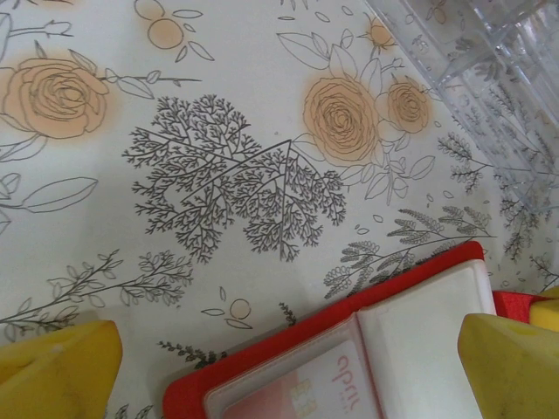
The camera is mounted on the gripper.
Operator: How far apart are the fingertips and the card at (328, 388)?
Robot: 4.4cm.
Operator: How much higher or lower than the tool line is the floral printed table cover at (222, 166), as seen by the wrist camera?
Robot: Up 3.2cm.
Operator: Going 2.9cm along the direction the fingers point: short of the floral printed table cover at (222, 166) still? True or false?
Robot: True.
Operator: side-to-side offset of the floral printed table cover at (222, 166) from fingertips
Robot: Left 2.4cm.
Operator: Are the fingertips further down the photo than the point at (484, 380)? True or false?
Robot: False.
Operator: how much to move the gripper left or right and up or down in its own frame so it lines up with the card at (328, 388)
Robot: Right 1.5cm, down 4.0cm.
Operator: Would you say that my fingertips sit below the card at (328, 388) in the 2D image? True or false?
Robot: False.
